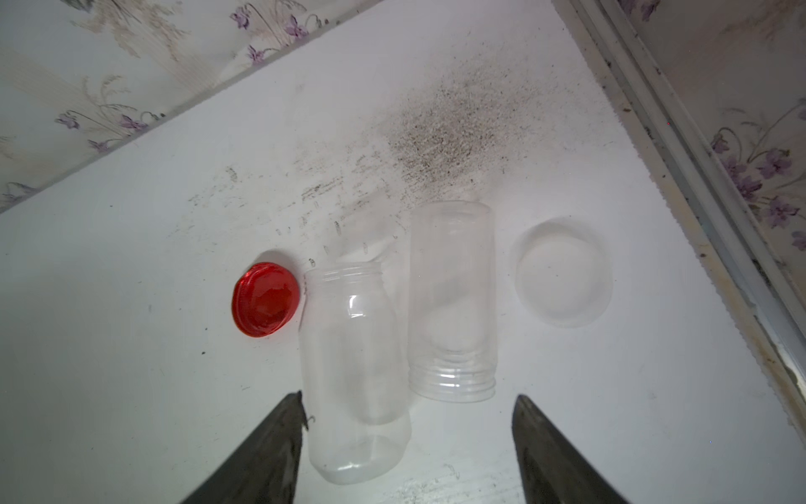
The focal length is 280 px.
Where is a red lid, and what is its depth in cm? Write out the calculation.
Position in the image: (267, 287)
Endpoints: (237, 326), (290, 273)
Span in pixels = sqrt((290 - 237)^2 + (326 - 273)^2) = 75 px
True span ≈ 6.6 cm
Depth = focal length * true span / span in pixels = 280 * 6.6 / 75 = 24.6 cm
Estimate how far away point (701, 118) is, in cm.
26.9
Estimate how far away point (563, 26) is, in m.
0.26
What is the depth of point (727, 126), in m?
0.25
